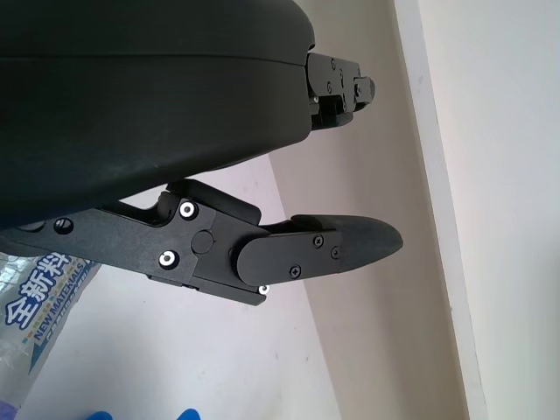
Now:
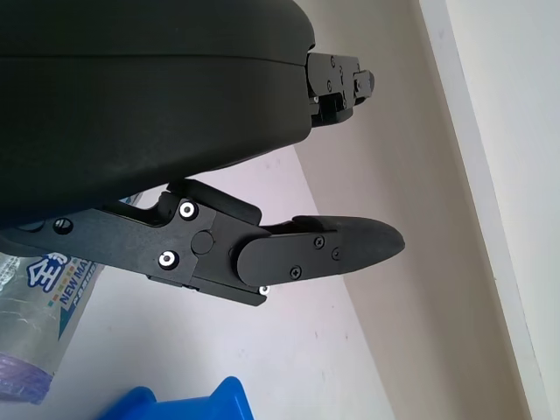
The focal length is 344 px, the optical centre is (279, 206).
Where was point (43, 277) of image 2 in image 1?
[20, 315]
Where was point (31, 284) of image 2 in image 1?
[9, 322]
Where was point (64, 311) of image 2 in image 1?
[37, 346]
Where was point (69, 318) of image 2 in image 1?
[41, 352]
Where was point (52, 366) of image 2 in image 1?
[19, 399]
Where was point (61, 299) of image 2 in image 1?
[35, 336]
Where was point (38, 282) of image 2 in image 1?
[15, 319]
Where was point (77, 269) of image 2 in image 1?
[53, 306]
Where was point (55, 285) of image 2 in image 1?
[31, 322]
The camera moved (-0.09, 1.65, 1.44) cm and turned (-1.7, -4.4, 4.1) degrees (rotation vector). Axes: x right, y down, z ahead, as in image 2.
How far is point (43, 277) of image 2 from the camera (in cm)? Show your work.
Same point in image 1: (20, 315)
Lens distortion: small
Corrected for the turn = (20, 315) rotated by (1.7, 4.4, -4.1) degrees = (69, 315)
Parallax in y = 315 - 277 = 38 px
Pixels from centre = 315 - 206 = 109 px
Depth = (focal length · move down - pixels from centre · move ahead) / parallax = (344 · 1.65 - 109 · 1.44) / 38 = (567.6 - 156.96) / 38 = 410.64 / 38 = 10.8 cm
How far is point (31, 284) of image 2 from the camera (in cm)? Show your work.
Same point in image 1: (9, 322)
Lens distortion: small
Corrected for the turn = (9, 322) rotated by (1.7, 4.4, -4.1) degrees = (60, 322)
Parallax in y = 322 - 284 = 38 px
Pixels from centre = 322 - 206 = 116 px
Depth = (focal length · move down - pixels from centre · move ahead) / parallax = (344 · 1.65 - 116 · 1.44) / 38 = (567.6 - 167.04) / 38 = 400.56 / 38 = 10.5 cm
